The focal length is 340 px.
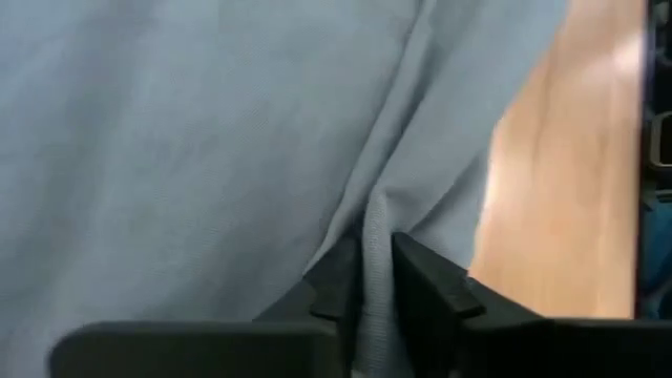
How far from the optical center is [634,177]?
24.4 cm

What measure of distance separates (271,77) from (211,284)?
0.069 metres

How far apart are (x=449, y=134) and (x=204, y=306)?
101 millimetres

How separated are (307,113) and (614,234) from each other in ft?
0.724

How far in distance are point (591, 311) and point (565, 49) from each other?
0.162m

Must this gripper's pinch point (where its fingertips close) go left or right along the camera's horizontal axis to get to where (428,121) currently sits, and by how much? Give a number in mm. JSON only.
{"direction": "right", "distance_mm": 23}

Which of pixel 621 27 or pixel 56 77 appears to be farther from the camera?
pixel 621 27

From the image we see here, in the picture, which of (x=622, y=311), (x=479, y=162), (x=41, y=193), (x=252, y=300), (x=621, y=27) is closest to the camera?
(x=41, y=193)

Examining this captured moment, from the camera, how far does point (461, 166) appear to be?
0.129 m

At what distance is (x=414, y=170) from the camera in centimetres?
11.6

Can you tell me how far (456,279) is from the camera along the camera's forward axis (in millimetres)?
71

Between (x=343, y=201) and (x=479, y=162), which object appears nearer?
(x=343, y=201)

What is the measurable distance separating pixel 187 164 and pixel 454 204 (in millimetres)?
95

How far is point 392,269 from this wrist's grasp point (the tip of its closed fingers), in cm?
1.5

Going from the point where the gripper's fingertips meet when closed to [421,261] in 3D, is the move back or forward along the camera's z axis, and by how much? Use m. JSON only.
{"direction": "back", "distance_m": 0.029}

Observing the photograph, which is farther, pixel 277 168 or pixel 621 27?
pixel 621 27

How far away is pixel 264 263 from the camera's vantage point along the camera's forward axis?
108 millimetres

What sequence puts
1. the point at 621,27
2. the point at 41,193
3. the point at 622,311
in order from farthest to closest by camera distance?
the point at 621,27
the point at 622,311
the point at 41,193

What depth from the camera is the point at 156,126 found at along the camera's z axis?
9.6 centimetres

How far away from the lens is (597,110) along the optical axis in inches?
8.99

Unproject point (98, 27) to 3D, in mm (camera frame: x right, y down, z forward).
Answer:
(-65, -44, 91)

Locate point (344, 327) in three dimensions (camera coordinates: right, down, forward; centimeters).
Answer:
(0.1, 2.5, 6.4)

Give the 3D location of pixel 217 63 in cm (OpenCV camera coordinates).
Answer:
(-3.8, -4.1, 10.6)

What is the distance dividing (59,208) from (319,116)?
80mm

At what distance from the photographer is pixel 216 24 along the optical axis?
4.23 inches

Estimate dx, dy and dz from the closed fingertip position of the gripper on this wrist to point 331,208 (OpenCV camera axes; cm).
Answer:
(-1.3, -1.4, 1.0)

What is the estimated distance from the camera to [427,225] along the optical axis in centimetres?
12.1
